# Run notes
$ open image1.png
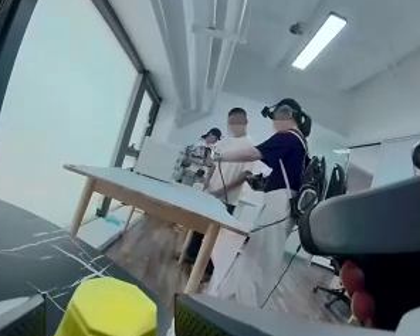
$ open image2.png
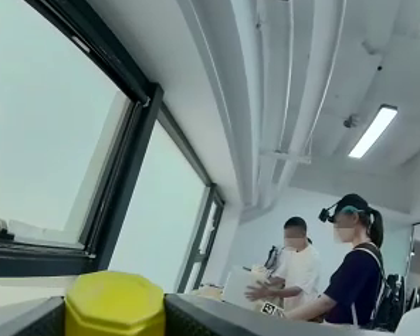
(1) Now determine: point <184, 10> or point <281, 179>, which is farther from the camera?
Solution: point <281, 179>
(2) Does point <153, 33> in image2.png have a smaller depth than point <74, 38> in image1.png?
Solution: yes
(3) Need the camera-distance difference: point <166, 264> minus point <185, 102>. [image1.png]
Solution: -5.8 ft
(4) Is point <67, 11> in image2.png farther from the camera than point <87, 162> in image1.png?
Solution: no
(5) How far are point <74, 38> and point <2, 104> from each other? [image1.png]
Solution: 2.2 ft
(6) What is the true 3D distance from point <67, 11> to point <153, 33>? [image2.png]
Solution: 1.0 ft
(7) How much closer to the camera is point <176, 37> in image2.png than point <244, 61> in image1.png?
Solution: 11.4 ft
